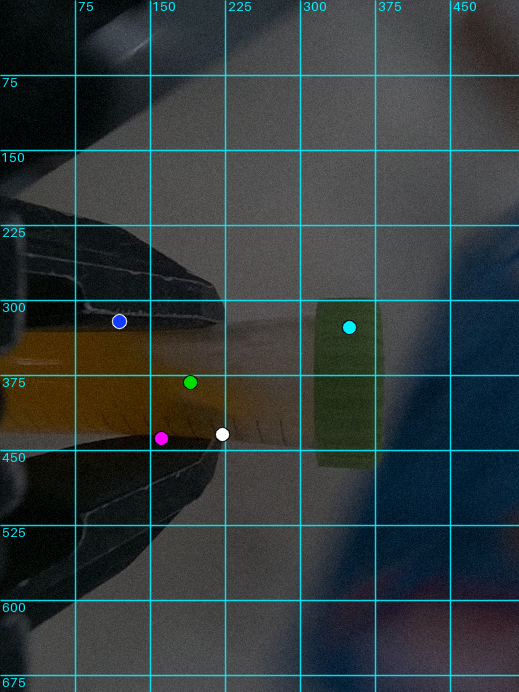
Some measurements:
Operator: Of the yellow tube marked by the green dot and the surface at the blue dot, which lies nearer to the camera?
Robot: Should be the surface at the blue dot.
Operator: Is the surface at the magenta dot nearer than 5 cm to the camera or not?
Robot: No.
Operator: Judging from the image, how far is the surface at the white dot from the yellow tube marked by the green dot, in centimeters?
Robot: It comes to 1.3 cm.
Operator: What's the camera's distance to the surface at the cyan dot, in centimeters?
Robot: Looks like 7.9 cm.
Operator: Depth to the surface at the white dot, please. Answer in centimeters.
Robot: The camera is 8.8 cm from the surface at the white dot.
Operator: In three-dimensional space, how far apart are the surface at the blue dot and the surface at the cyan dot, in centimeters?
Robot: roughly 3.9 cm
